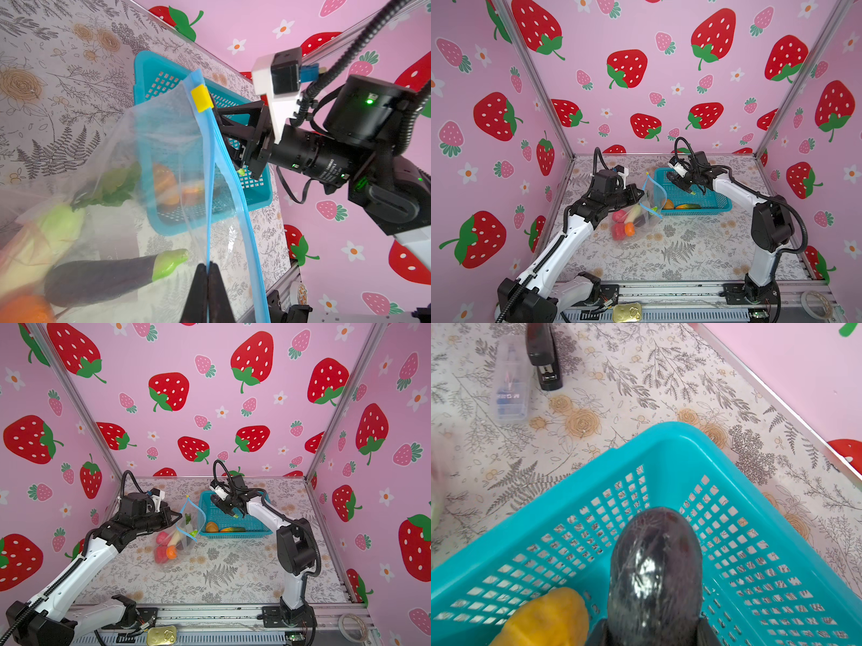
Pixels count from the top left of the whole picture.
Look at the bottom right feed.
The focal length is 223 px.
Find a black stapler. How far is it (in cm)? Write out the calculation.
Location: (545, 357)
Opposite edges: (527, 354), (556, 348)
Size in pixels = sqrt((556 - 527)^2 + (354 - 348)^2) = 30 px
True size ≈ 3.5 cm
Distance from the camera = focal length * true size / size in pixels = 223 * 3.5 / 30 = 26.0 cm
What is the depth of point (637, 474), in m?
0.184
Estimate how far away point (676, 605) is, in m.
0.075
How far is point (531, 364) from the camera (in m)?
0.301
